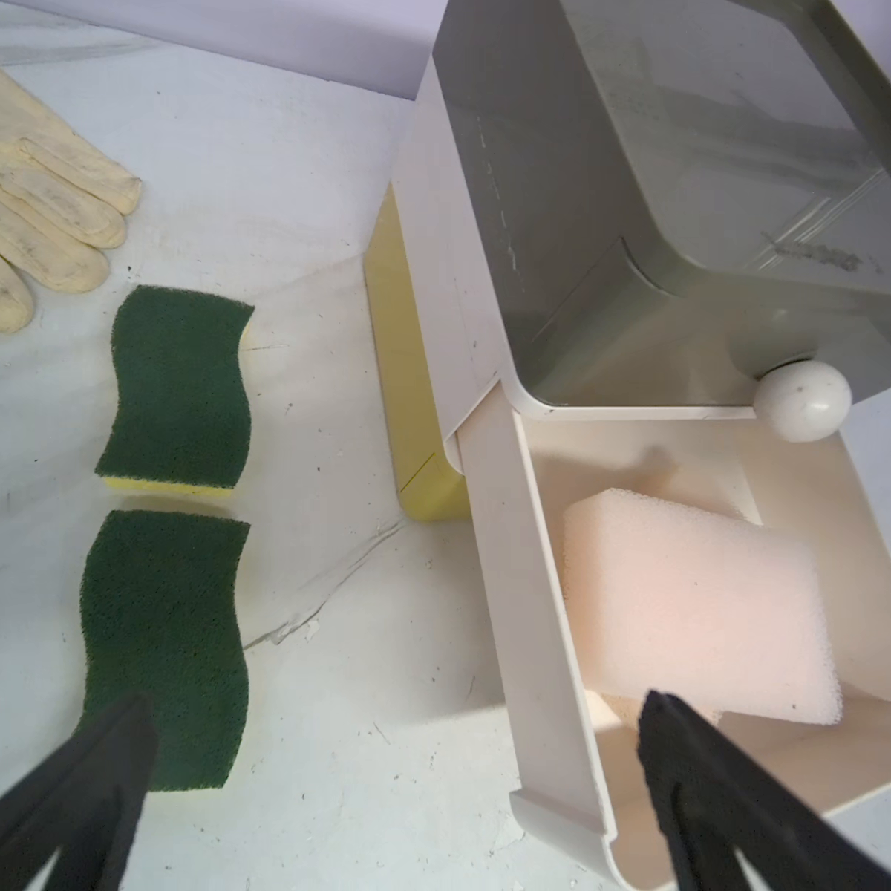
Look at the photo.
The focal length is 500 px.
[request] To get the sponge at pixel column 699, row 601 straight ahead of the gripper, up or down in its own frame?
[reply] down
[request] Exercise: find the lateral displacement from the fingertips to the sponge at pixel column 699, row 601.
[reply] right by 11 cm
